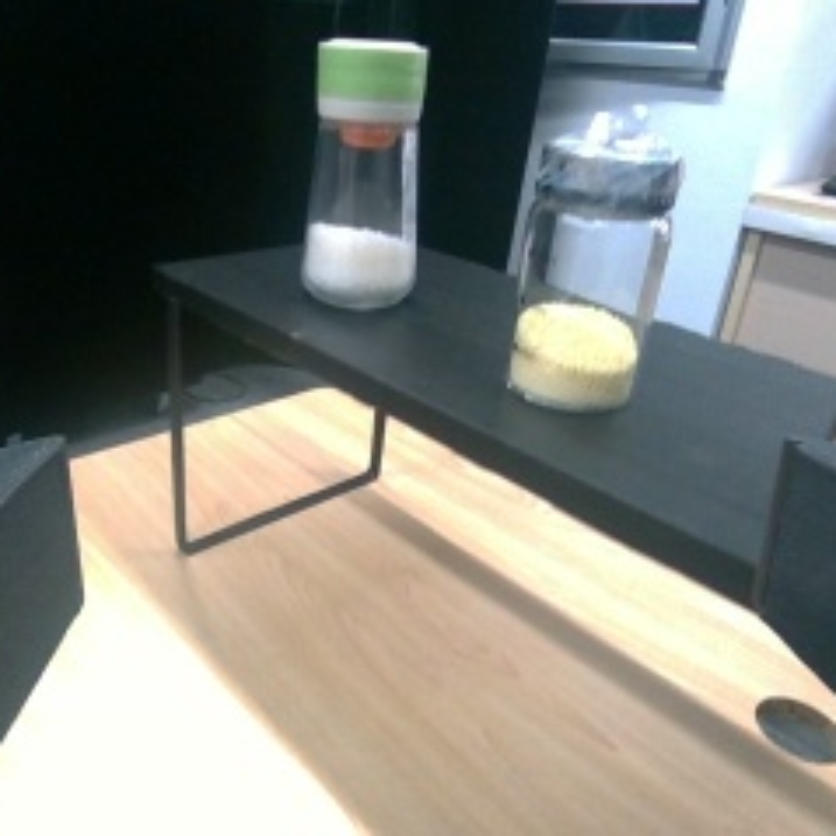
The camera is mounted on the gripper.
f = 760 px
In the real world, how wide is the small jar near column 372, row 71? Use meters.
Approx. 0.052m
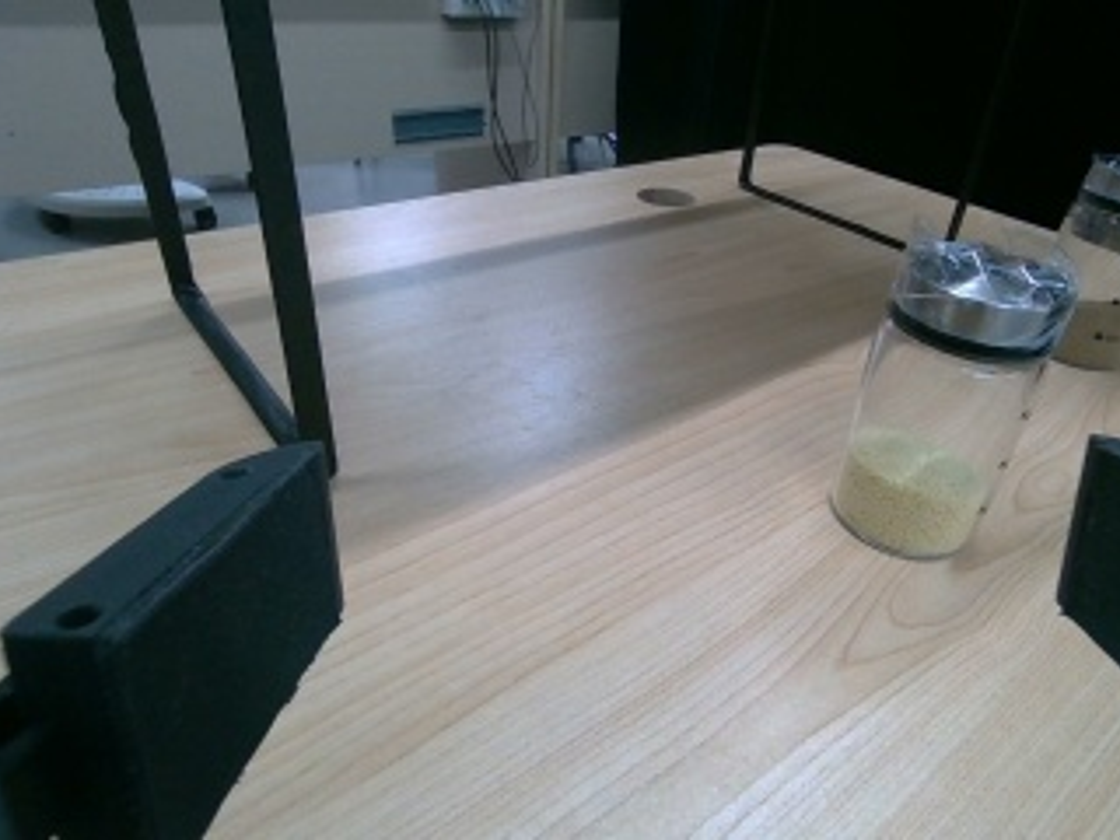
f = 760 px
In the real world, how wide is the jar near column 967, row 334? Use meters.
Approx. 0.063m
